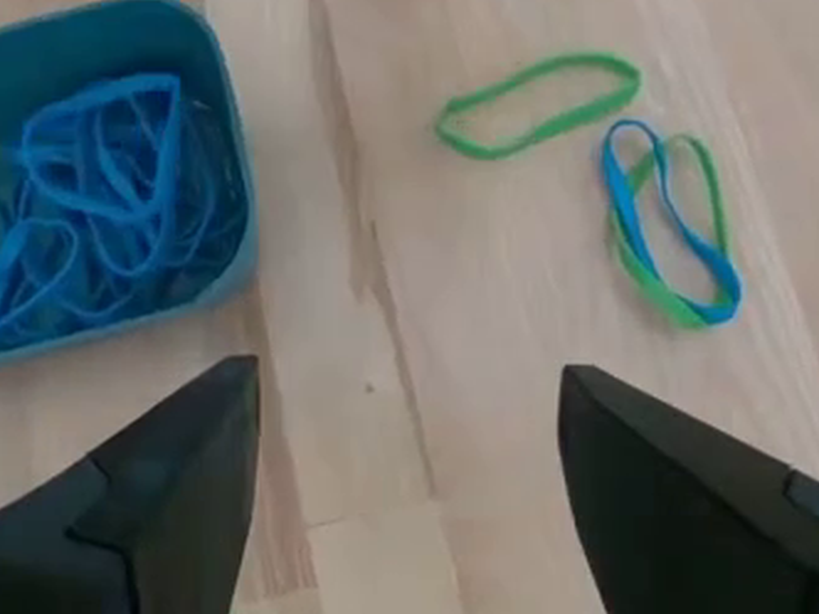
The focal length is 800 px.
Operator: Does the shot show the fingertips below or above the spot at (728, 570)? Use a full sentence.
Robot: In the shot, the fingertips are above the spot at (728, 570).
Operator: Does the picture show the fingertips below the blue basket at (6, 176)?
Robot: Yes.
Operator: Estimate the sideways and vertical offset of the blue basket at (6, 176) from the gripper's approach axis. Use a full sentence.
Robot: The gripper should go 14.0 cm to the left and 2.5 cm down.
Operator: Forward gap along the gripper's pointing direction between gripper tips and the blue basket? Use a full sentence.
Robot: The forward offset of the blue basket from the gripper's fingertips along the tool axis is 20.4 cm.
